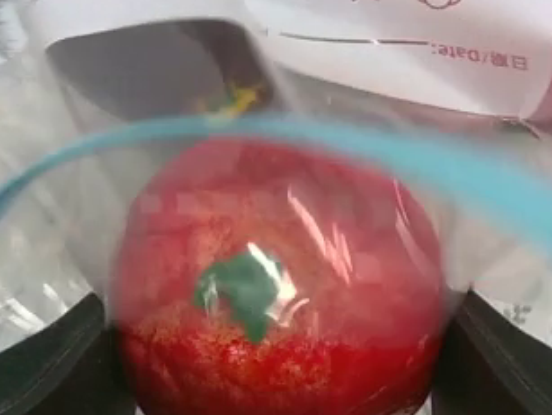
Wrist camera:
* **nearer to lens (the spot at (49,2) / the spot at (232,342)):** The spot at (232,342).
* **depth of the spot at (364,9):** 14.3 cm.
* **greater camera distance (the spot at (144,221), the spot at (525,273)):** The spot at (525,273).
